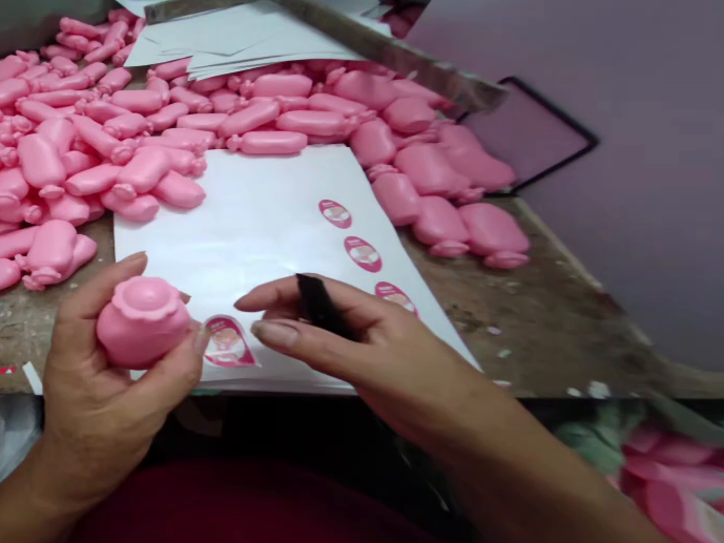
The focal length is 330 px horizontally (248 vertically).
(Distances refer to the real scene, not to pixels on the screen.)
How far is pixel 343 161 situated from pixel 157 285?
0.376m

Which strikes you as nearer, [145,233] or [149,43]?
[145,233]

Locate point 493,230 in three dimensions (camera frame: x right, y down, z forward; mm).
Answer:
(107, -53, 449)

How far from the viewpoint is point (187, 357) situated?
0.149 meters

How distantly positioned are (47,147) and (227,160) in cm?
21.0

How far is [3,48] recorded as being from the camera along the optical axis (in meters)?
0.313

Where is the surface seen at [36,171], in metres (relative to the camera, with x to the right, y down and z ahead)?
(-0.263, -0.123, 0.209)

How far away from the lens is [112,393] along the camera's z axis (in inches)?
4.80

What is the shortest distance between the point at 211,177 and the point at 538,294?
12.66 inches

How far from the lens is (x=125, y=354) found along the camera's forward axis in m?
0.130

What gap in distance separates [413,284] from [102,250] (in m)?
0.282

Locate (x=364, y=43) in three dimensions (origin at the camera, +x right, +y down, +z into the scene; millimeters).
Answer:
(17, -359, 452)

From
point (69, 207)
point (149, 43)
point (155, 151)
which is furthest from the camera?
point (149, 43)

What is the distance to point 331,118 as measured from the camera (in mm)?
432

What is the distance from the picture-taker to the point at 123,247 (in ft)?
0.870

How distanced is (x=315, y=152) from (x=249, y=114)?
3.89 inches

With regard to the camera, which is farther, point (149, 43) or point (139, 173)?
point (149, 43)

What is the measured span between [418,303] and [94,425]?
283 millimetres

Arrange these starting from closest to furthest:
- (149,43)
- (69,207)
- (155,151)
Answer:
1. (69,207)
2. (155,151)
3. (149,43)

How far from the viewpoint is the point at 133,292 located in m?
0.105

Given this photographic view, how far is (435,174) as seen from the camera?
441 millimetres

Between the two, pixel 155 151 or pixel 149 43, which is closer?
pixel 155 151

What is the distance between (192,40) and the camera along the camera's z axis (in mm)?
464
